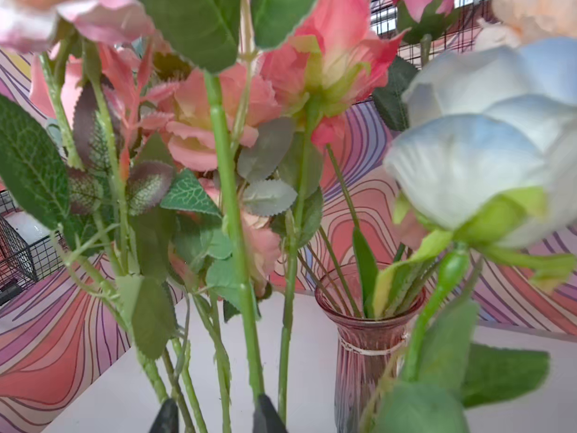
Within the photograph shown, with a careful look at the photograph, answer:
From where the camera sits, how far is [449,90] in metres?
0.114

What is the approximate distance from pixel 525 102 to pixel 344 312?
27.0 cm

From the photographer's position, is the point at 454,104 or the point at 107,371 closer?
the point at 454,104

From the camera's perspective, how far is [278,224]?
18.5cm

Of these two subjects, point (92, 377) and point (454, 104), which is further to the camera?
point (92, 377)

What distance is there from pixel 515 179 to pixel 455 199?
0.52 inches

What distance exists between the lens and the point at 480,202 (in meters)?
0.104

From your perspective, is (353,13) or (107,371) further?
(107,371)

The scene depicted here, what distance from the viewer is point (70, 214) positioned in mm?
107

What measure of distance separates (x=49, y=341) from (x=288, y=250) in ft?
2.044

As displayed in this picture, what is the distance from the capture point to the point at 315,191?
0.203 metres

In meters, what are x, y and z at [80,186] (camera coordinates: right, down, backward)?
(-0.083, -0.012, -0.111)

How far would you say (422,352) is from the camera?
0.115 m

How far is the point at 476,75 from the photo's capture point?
11.1cm

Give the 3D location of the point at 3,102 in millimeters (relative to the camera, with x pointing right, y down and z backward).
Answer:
(-92, -36, -85)

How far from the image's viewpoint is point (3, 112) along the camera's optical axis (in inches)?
3.36

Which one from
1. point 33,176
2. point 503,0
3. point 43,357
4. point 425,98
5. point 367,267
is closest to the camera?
point 33,176

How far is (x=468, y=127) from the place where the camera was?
0.341 feet

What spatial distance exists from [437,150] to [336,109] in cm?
11.0

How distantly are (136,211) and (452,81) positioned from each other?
4.76 inches

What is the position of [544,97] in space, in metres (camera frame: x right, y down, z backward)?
(0.063, -0.028, -0.102)

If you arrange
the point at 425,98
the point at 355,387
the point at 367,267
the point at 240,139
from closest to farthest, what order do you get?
the point at 425,98 → the point at 240,139 → the point at 367,267 → the point at 355,387
